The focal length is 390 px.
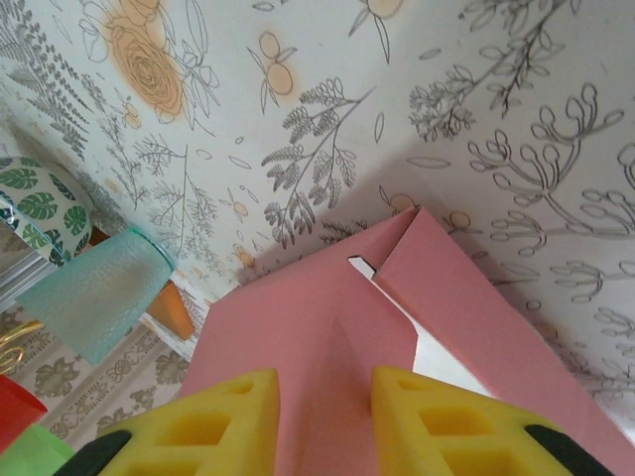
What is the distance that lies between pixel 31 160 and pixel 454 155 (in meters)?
0.35

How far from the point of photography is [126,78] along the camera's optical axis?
18.4cm

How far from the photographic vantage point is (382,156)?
0.13 m

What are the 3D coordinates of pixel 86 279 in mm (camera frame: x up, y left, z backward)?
(-31, 172, -283)

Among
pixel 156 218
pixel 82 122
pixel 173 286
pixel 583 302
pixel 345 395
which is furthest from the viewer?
pixel 173 286

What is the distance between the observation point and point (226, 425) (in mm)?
71

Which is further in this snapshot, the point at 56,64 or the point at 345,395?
the point at 56,64

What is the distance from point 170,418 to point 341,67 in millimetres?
100

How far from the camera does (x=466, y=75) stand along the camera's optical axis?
9.6 cm

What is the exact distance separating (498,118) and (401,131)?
0.03m

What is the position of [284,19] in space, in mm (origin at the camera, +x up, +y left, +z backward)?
(65, 11, -114)

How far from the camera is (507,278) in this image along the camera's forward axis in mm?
133

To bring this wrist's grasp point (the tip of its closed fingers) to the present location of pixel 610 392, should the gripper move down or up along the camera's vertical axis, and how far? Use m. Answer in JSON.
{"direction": "down", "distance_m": 0.022}

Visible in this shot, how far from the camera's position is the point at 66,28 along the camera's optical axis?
0.602 ft

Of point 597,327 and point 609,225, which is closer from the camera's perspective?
point 609,225

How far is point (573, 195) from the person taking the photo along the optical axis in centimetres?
10.1

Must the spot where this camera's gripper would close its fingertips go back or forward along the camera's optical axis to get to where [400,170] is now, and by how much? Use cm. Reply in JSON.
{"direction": "forward", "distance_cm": 3.5}

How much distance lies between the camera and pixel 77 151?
28.8 centimetres

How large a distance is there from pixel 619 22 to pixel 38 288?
0.34 m

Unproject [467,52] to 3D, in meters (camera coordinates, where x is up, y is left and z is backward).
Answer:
(0.045, -0.035, -0.092)

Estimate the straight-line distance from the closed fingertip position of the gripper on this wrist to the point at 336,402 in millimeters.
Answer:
7

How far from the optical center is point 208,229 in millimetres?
248

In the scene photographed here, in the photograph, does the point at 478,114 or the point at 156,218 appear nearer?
the point at 478,114

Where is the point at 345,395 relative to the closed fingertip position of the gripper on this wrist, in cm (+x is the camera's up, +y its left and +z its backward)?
(-0.4, -0.5, -0.5)

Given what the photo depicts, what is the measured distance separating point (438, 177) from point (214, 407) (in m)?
0.09

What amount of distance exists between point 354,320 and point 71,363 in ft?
2.56

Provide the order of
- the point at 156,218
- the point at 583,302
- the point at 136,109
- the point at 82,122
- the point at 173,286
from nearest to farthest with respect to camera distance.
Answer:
1. the point at 583,302
2. the point at 136,109
3. the point at 82,122
4. the point at 156,218
5. the point at 173,286
